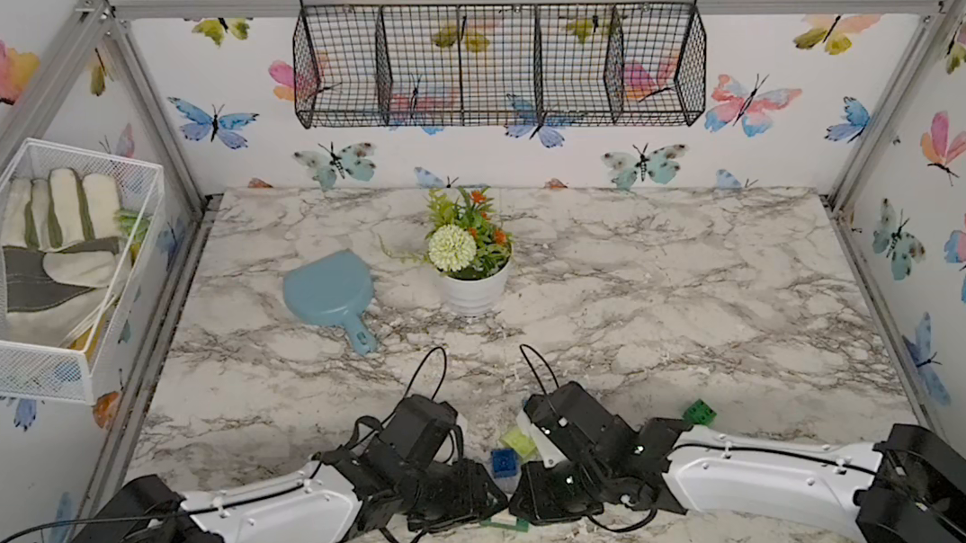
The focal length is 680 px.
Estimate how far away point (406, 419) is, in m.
0.70
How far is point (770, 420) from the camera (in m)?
0.97
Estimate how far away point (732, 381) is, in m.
1.00
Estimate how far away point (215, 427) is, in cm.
95.8
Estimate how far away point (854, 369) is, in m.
1.01
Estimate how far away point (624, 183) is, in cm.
125.7
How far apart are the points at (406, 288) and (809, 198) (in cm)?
75.5
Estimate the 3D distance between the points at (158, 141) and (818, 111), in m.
1.09
